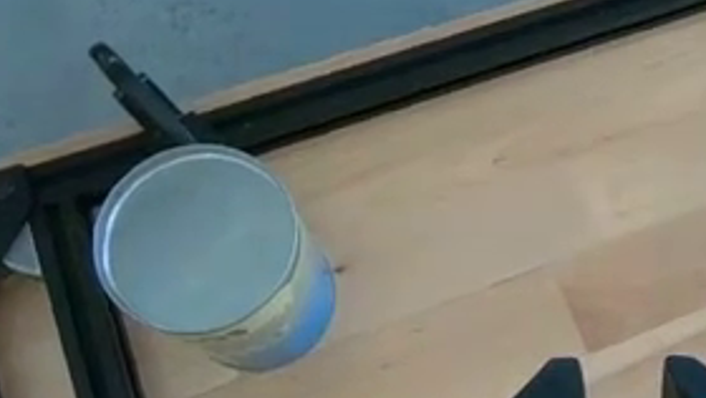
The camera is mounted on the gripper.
The blue-sided can seen at (x=210, y=255) sits 298mm from the camera.
From the look of it, the spot at (x=369, y=94) is 407mm from the camera.
The spot at (x=606, y=1) has a depth from the camera of 411mm.
